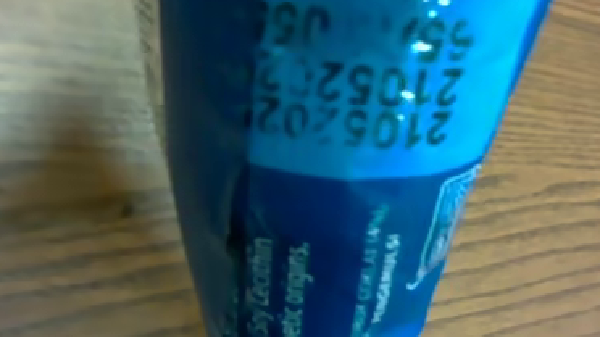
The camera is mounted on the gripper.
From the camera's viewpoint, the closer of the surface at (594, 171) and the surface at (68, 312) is the surface at (68, 312).
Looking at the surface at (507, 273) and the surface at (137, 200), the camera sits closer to the surface at (137, 200).
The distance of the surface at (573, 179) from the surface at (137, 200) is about 21.4 centimeters.
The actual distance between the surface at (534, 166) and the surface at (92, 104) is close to 20.1 centimeters.
